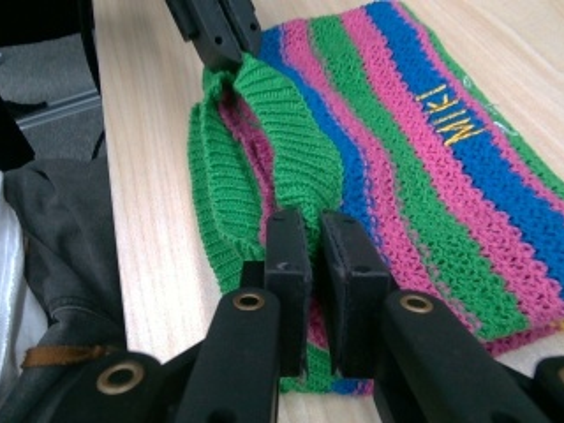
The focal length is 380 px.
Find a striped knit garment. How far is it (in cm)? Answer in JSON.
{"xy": [349, 126], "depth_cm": 15.2}
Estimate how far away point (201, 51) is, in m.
0.15
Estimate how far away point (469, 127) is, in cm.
13.8
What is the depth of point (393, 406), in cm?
6.5
